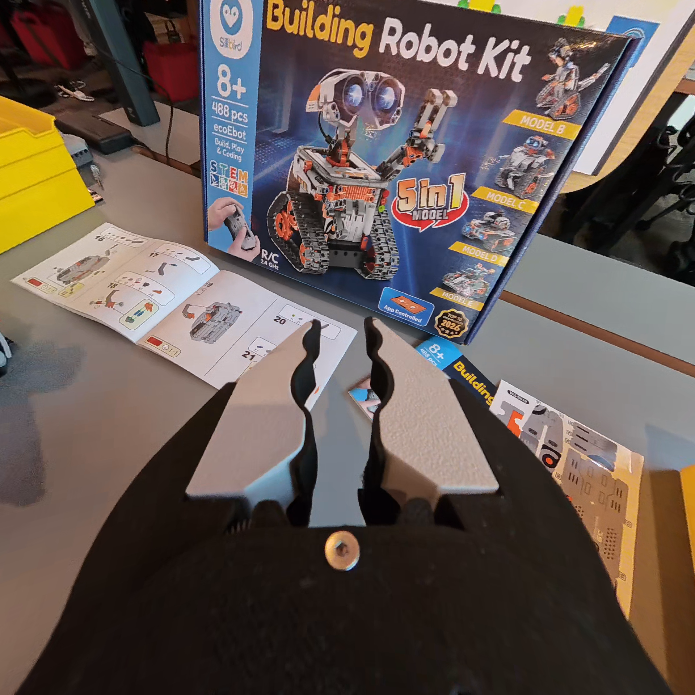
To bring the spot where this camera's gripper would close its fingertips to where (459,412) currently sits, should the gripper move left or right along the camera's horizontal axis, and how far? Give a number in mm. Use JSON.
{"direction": "right", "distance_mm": 33}

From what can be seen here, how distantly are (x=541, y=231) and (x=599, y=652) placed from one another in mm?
2148

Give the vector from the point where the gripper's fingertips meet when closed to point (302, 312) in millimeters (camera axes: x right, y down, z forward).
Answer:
(-48, -26, 173)

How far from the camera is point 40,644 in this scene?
0.564 ft

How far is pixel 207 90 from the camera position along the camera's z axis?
10.53 inches

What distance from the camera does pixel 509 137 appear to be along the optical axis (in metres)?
0.21

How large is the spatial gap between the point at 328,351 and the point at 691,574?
1.079ft

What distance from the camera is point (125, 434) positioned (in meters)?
0.24

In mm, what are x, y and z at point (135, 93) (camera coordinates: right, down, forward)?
(-377, -452, 518)

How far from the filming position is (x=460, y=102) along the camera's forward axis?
20.8cm

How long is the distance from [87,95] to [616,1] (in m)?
3.45

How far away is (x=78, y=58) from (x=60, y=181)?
3.71 meters

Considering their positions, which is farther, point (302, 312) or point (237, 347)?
point (302, 312)

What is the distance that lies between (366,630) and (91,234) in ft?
1.64

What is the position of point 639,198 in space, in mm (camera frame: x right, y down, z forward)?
(1390, -711, 1389)

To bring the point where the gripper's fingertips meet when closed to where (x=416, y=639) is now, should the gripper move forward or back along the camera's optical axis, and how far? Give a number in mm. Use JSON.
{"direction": "back", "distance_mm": 112}

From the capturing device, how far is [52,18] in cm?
233.0

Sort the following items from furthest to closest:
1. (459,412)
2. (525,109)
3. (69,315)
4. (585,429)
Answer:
(69,315) → (585,429) → (525,109) → (459,412)

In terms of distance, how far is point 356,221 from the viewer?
271mm

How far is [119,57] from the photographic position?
1.570ft

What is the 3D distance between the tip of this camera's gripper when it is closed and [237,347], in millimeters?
178

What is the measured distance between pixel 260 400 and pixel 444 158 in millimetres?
236

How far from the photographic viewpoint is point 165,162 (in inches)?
19.59

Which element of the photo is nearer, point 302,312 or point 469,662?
point 469,662

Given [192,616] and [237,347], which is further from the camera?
[237,347]

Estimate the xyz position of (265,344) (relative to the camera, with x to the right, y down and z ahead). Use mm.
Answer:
(-84, -4, 299)

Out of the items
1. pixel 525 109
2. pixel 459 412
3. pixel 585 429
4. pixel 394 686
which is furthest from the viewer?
pixel 585 429
